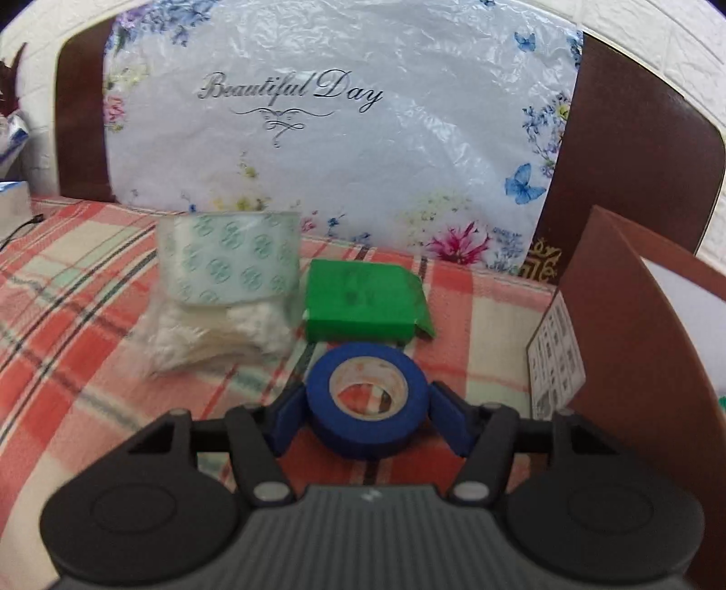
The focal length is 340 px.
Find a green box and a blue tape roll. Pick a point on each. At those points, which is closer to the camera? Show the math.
Green box: at (363, 302), depth ≈ 18.4 cm
Blue tape roll: at (368, 400), depth ≈ 14.1 cm
Depths: 14.1 < 18.4
Closer: blue tape roll
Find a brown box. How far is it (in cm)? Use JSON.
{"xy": [635, 345], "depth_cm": 9.0}
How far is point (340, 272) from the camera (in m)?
0.204
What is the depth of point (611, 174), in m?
0.223
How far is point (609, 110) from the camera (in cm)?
19.3
